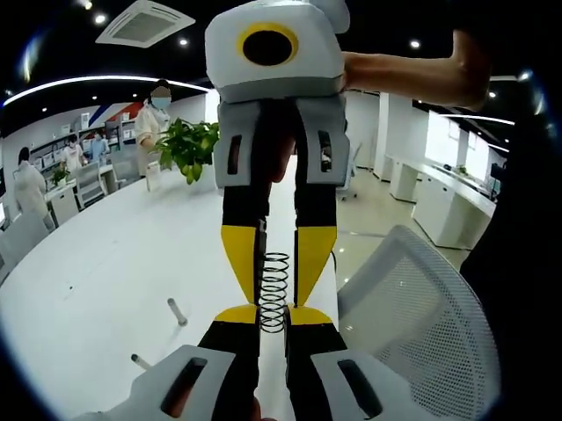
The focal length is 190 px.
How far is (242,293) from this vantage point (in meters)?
0.305

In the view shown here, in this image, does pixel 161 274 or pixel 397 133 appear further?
pixel 397 133

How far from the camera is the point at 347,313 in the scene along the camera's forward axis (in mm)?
281

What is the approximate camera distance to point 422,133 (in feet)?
13.042

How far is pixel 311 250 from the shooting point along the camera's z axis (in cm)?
9.4

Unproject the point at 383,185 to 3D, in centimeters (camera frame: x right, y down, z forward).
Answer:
(260.1, -67.4, 421.5)

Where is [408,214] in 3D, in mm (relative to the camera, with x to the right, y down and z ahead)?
(2224, 34, 2694)

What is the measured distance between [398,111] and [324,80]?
568.8 centimetres

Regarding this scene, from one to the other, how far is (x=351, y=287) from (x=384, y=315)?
0.086 metres

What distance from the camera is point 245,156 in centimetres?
10.4

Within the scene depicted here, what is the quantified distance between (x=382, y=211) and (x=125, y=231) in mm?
3137

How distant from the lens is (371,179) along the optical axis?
4628 mm

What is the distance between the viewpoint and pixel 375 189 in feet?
12.498

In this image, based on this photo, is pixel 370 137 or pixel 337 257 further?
pixel 370 137

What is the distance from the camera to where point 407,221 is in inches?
95.99

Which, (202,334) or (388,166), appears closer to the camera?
(202,334)

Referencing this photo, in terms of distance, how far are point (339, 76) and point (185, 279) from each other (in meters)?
0.388

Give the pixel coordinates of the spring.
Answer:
(274, 302)

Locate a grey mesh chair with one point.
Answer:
(421,317)
